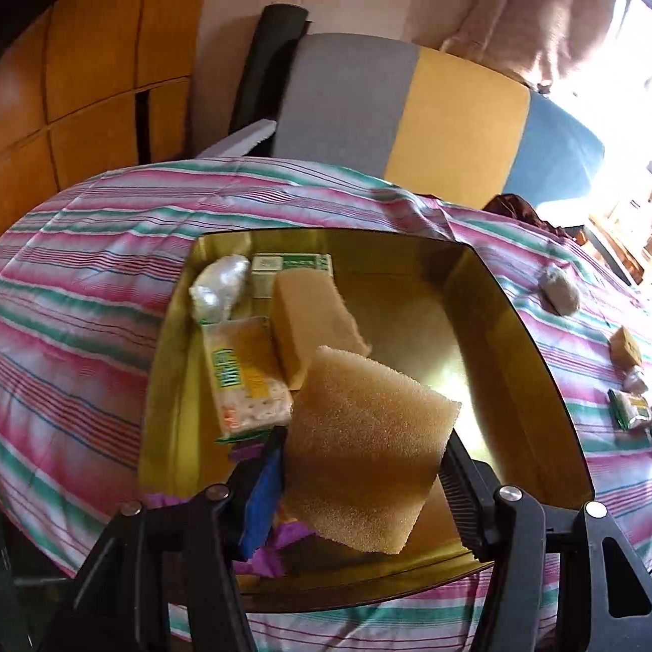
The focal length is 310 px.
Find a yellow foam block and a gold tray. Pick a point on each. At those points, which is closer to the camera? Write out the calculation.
Yellow foam block: at (309, 321), depth ~ 20.1 cm
Gold tray: at (505, 351), depth ~ 26.1 cm
Depths: 20.1 < 26.1
Closer to the camera: yellow foam block
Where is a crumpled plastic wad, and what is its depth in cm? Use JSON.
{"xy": [216, 294], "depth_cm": 22.3}
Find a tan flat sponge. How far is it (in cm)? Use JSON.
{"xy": [364, 447], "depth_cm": 9.9}
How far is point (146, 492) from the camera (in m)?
0.116
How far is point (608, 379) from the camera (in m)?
0.322
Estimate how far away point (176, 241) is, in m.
0.295
